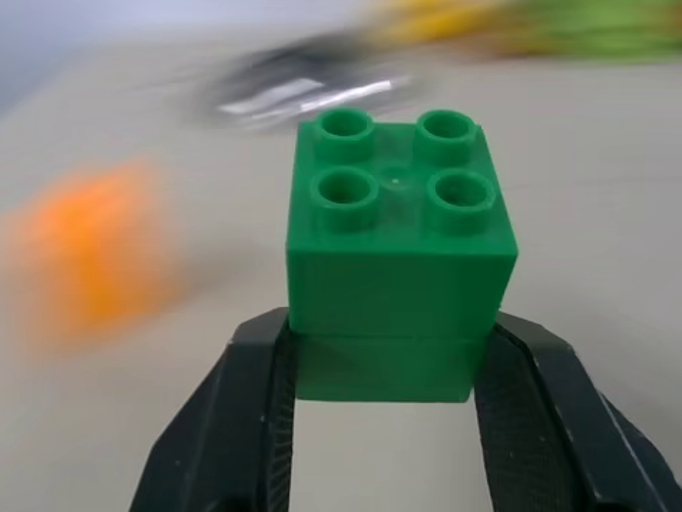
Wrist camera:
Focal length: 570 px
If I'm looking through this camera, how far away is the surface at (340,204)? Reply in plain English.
The surface at (340,204) has a depth from the camera of 3.0in.
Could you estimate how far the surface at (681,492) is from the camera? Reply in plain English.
The surface at (681,492) sits 2.3in from the camera.
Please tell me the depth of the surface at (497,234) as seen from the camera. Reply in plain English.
From the viewpoint of this photo, the surface at (497,234) is 3.1in away.
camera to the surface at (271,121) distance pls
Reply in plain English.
From where the picture was taken, the surface at (271,121) is about 14.5in away.
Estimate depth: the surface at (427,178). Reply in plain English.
The surface at (427,178) appears at a camera distance of 3.4in.
